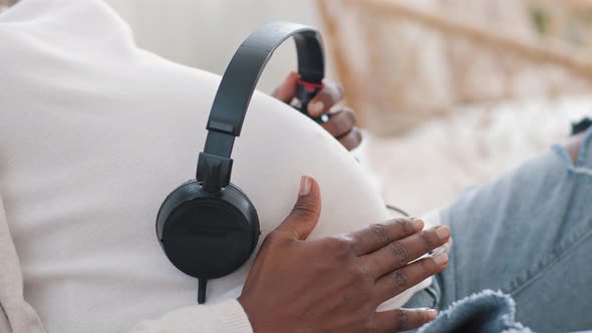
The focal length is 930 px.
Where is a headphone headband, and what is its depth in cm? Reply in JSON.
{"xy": [244, 90], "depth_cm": 63.9}
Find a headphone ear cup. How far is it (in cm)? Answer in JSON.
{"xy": [208, 230], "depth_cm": 64.5}
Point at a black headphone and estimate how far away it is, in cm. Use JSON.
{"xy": [211, 199], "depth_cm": 63.4}
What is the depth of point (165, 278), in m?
0.691
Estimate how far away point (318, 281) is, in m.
0.668
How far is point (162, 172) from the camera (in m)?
0.690
